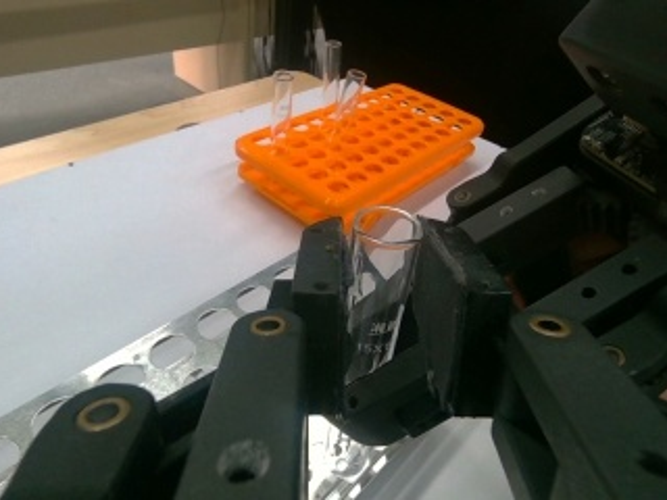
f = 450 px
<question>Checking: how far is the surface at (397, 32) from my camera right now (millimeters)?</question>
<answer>1274</answer>
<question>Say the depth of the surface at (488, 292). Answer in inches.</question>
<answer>3.0</answer>
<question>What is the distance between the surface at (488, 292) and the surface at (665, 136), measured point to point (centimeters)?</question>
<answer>8.5</answer>
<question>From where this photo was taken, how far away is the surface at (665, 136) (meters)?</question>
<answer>0.119</answer>
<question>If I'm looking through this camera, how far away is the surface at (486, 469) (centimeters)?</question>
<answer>23.8</answer>
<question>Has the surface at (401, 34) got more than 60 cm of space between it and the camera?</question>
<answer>yes</answer>
